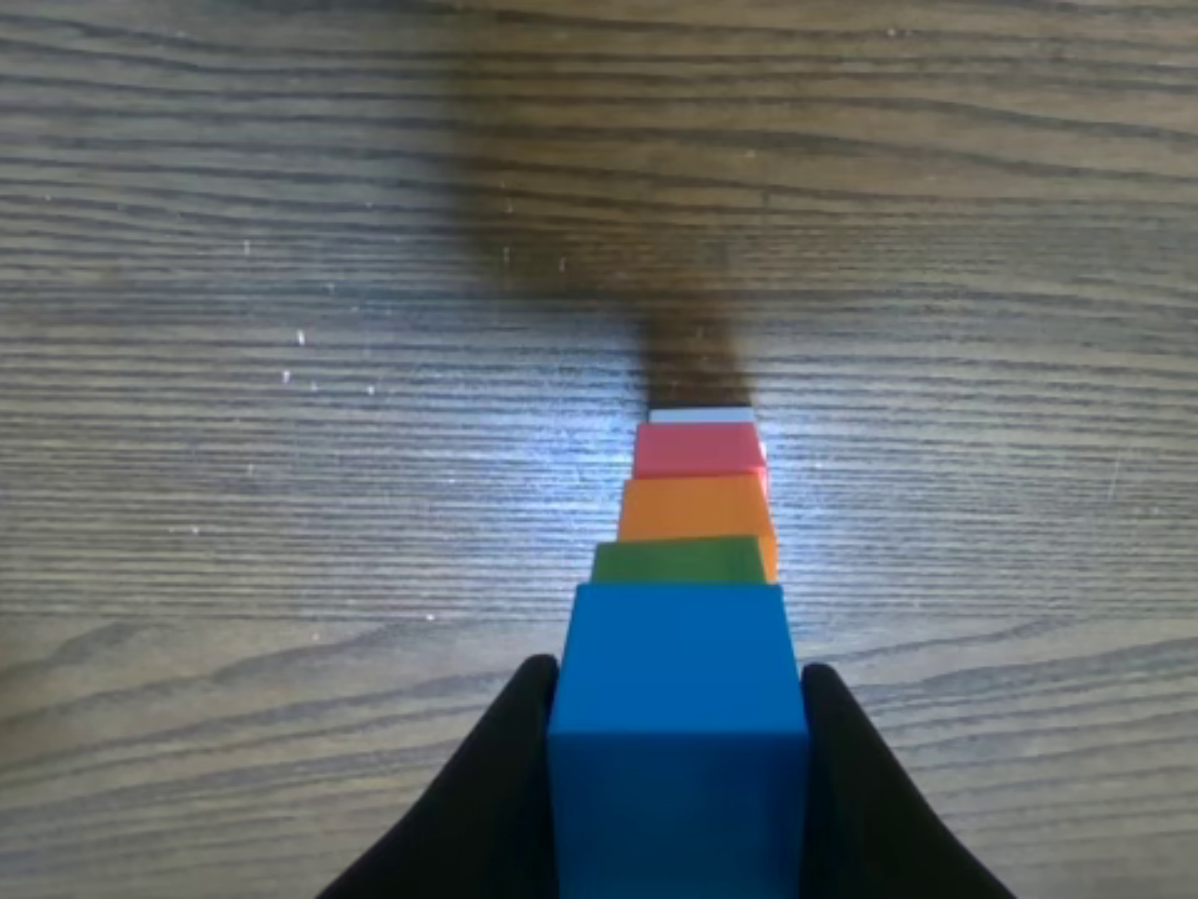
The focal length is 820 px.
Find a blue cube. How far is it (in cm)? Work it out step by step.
Pixel: (675, 735)
Edge pixels: (550, 741), (807, 741)
Span in the image = 807 - 550 = 257 px
Physical span ≈ 2.4 cm
Distance from the camera = focal length · physical span / span in the image = 820 · 2.4 / 257 = 7.7 cm
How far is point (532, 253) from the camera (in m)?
0.190
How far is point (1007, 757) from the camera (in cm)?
24.5
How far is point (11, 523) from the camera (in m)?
0.211
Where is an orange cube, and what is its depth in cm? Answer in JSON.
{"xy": [675, 508], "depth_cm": 13.6}
